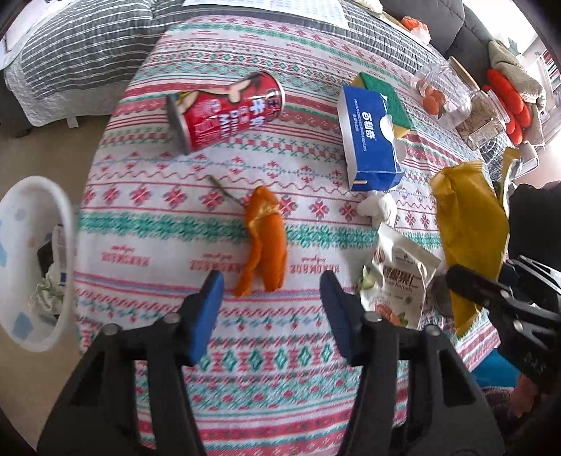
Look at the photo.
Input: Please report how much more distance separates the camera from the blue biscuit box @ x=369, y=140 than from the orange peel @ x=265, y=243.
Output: My estimate is 1.3 inches.
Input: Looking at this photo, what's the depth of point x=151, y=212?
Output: The depth is 5.4 inches.
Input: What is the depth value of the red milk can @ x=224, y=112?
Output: Somewhere near 5.0 inches.
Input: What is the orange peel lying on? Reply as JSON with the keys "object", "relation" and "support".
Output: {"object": "orange peel", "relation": "on", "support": "patterned cloth"}
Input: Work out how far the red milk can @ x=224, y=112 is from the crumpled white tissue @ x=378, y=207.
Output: Looks like 5.6 inches.
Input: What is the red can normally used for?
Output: Holding a drink
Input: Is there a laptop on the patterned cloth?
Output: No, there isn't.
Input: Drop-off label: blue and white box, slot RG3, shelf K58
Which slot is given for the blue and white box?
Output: RG3
